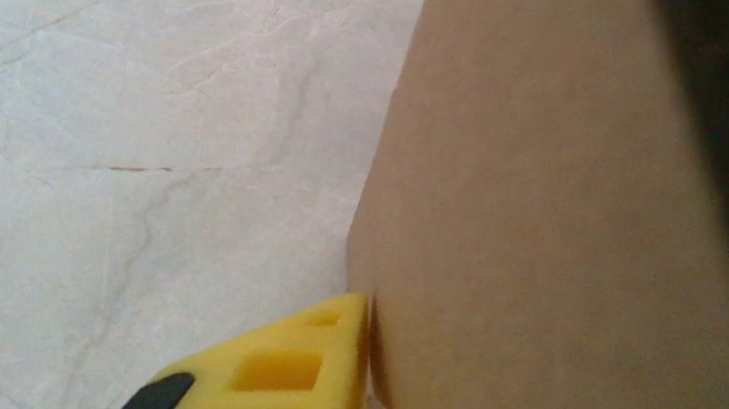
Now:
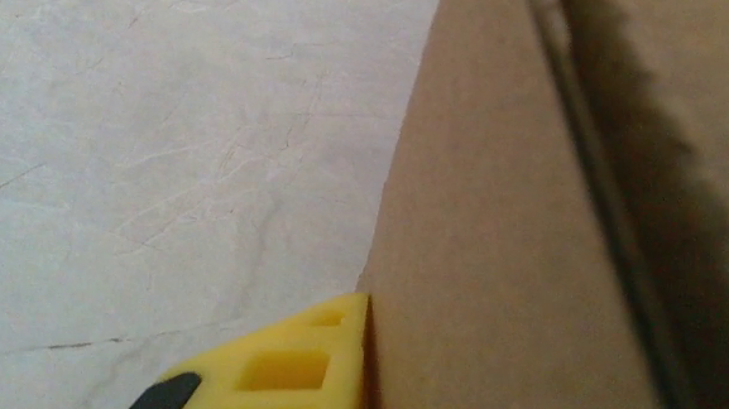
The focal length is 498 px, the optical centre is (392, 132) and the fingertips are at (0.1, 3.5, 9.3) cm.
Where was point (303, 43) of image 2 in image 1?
out of view
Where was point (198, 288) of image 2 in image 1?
[241, 133]
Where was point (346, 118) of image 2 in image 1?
out of view
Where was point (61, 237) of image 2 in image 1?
[116, 73]
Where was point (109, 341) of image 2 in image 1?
[161, 169]
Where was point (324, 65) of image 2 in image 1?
out of view
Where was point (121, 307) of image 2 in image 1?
[172, 141]
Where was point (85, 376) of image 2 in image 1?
[142, 197]
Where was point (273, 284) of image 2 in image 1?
[310, 138]
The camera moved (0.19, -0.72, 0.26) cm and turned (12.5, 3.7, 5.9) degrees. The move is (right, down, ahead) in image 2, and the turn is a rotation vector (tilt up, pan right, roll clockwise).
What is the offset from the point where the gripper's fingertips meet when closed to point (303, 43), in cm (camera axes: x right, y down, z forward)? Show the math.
Match in image 1: out of view, so can't triangulate
Depth ≈ 21.3 cm
Right of the camera = (x - centre x) × depth / focal length = (303 - 392) × 21.3 / 498 = -3.8 cm
Down from the camera = (y - centre y) × depth / focal length = (43 - 132) × 21.3 / 498 = -3.8 cm
Offset = (right, down, depth) - fingertips = (-3.8, -3.8, 21.3) - (0.1, 3.5, 9.3) = (-3.9, -7.3, 12.0) cm
Between the fingers? no
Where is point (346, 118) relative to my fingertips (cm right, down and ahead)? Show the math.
Match in image 1: out of view, so can't triangulate
Depth ≈ 19.3 cm
Right of the camera = (x - centre x) × depth / focal length = (346 - 392) × 19.3 / 498 = -1.8 cm
Down from the camera = (y - centre y) × depth / focal length = (118 - 132) × 19.3 / 498 = -0.5 cm
Offset = (right, down, depth) - fingertips = (-1.8, -0.5, 19.3) - (0.1, 3.5, 9.3) = (-1.9, -4.0, 10.0) cm
Between the fingers? no
